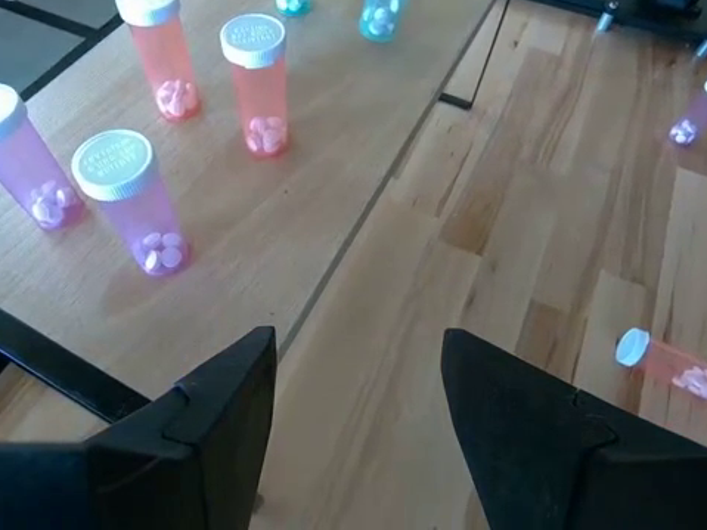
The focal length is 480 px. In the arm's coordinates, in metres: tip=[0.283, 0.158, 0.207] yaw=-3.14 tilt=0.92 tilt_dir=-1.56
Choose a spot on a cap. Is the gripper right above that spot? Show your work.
Cap: at (254, 30)
Where the gripper would land: (345, 490)
Offset right in the picture ≈ -0.040 m
Offset up in the picture ≈ 0.142 m
Picture right, in the arm's axes = (cos(yaw), sin(yaw)) = (cos(-3.14), sin(-3.14)) = (-1.000, -0.002)
Picture up, in the arm's axes = (-sin(yaw), cos(yaw)) = (0.002, -1.000)
Move = offset right × picture right + offset up × picture up = -0.040 × (-1.000, -0.002) + 0.142 × (0.002, -1.000) = (0.040, -0.142) m
Target = tip + move = (0.283, 0.158) + (0.040, -0.142) = (0.323, 0.016) m
Distance to move = √(0.040² + (-0.142)²) = 0.148 m
Lined up (within 0.02 m)? 0.148 ≥ 0.02, so no
